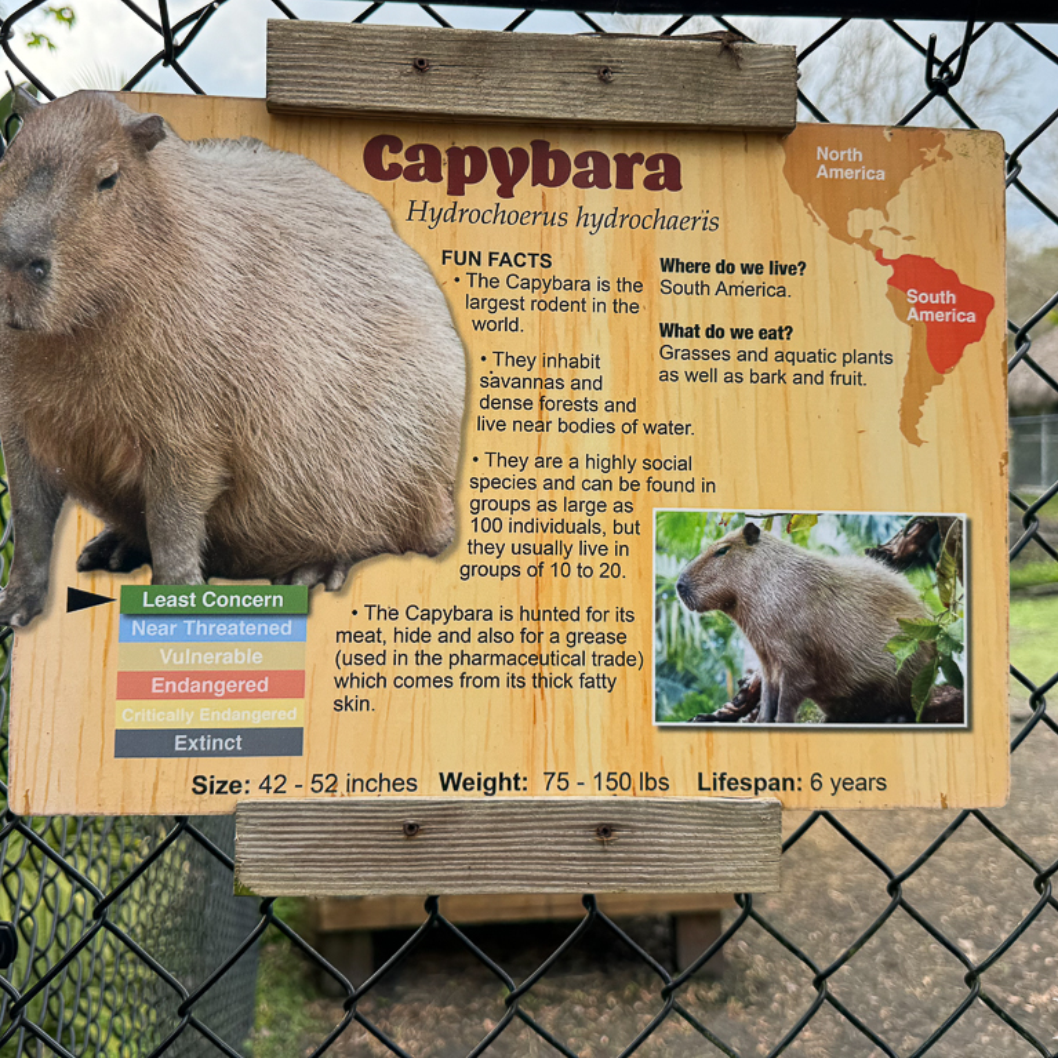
Q1. Find the distance between the wooden informational sign at [578, 468] and the wooden slat on sign bottom at [502, 849]. Answer in a sentence.
A1. The wooden informational sign at [578, 468] and the wooden slat on sign bottom at [502, 849] sit about 180 mm from each other.

Q2. Estimate the physical length of the wooden slat on sign bottom at [502, 849] from the picture. Answer in a sentence.
A2. A ruler laid along the wooden slat on sign bottom at [502, 849] would read about 251 mm.

Q3. Actual length of the wooden informational sign, please. Answer in a sentence.
A3. Taking its longest dimension, the wooden informational sign measures about 487 mm.

